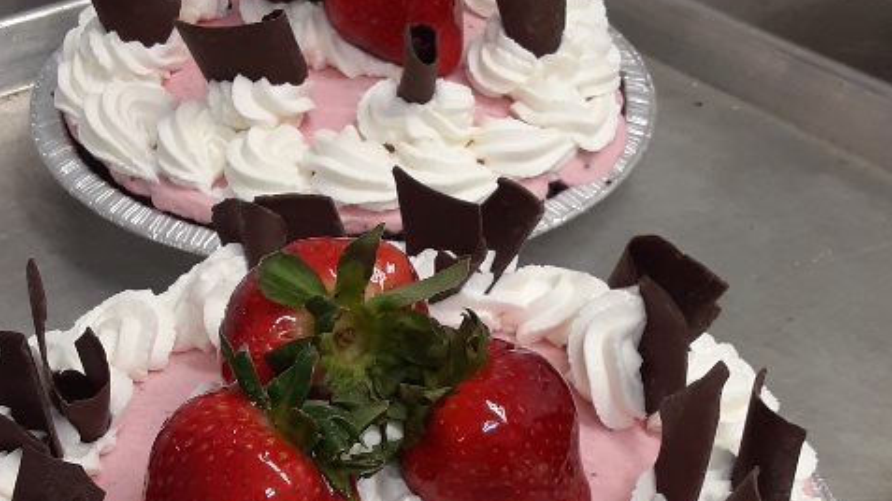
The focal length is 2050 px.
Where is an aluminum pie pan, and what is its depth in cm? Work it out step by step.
Pixel: (204, 238)
Edges: (53, 176), (653, 120)
Size in the image = √((653 − 53)² + (176 − 120)²) = 603 px
Real size ≈ 20.0 cm
Depth = focal length × real size ÷ size in the image = 2050 × 20.0 ÷ 603 = 68.0 cm
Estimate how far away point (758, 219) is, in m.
0.698
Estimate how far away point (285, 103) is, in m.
0.666
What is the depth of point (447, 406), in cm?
47.0
